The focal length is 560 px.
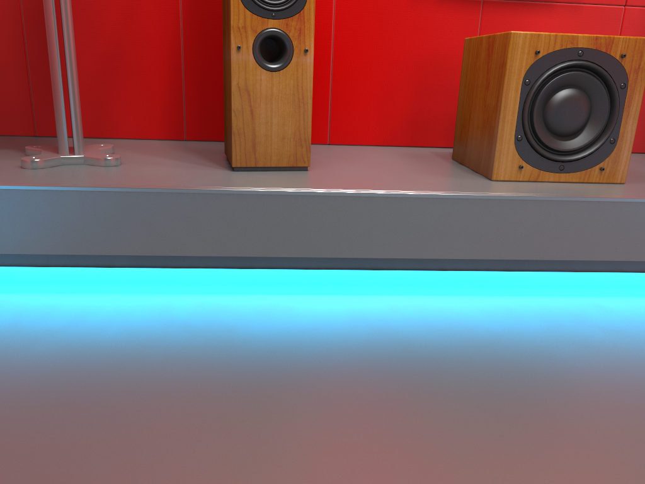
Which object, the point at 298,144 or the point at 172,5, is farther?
the point at 172,5

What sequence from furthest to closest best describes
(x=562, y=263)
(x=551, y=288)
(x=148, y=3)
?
(x=148, y=3), (x=562, y=263), (x=551, y=288)

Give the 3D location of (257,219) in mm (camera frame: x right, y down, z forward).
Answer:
(-142, -49, 1230)

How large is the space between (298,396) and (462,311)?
1.65 feet

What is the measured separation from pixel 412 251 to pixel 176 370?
0.59 m

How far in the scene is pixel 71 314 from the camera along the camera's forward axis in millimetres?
1167

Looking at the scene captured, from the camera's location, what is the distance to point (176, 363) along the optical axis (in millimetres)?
990

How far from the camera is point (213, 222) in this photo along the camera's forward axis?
122cm

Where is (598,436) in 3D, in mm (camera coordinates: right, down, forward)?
(412, 291, 836)

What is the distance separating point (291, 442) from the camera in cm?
80

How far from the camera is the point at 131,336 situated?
3.56 ft

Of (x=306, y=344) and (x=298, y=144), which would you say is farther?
(x=298, y=144)

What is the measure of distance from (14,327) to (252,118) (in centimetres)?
71

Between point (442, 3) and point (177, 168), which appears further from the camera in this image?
point (442, 3)

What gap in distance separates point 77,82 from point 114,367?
798 millimetres

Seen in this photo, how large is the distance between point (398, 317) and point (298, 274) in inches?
13.0

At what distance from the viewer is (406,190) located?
1276 mm

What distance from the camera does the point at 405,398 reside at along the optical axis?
36.0 inches

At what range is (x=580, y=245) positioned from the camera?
4.28 feet

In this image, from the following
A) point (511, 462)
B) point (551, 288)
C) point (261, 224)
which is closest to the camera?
point (511, 462)

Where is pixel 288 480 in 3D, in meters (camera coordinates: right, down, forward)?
(-0.04, 0.31, 0.72)

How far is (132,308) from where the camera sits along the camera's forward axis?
1204 mm

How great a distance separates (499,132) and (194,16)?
42.0 inches
